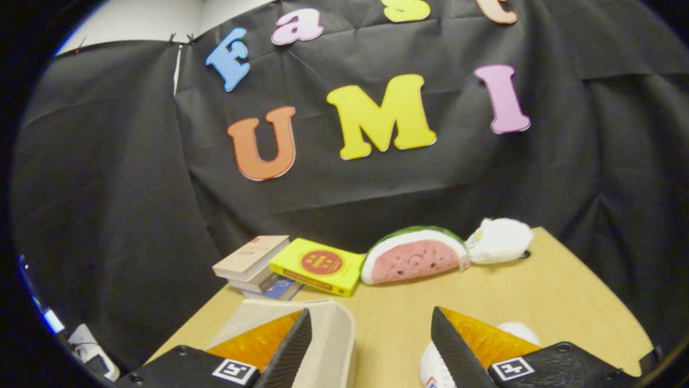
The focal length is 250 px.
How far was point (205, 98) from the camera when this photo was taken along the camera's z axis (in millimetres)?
1016

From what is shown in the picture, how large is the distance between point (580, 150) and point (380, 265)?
37.09 inches

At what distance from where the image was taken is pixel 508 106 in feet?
2.27

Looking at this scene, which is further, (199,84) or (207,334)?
(199,84)

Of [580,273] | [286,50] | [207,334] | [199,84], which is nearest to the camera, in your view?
[580,273]

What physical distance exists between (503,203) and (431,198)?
28.7 centimetres

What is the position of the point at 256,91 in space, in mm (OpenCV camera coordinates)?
(-410, -524, 965)

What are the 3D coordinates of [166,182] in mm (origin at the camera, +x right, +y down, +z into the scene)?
(-830, -71, 914)

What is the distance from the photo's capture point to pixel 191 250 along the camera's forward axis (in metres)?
0.96

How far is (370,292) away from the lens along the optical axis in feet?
2.02

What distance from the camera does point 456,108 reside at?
766mm

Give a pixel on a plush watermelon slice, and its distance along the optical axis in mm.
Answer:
[414,255], 595 mm

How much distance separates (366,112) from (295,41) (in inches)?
21.14

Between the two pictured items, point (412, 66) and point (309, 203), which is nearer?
point (412, 66)

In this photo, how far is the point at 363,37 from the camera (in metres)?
0.80

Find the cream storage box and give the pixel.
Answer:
(328, 365)

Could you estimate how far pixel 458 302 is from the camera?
463 mm

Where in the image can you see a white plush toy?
[499, 240]

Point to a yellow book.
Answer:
[318, 266]

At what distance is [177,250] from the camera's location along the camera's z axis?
0.89 m

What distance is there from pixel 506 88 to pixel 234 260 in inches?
46.01
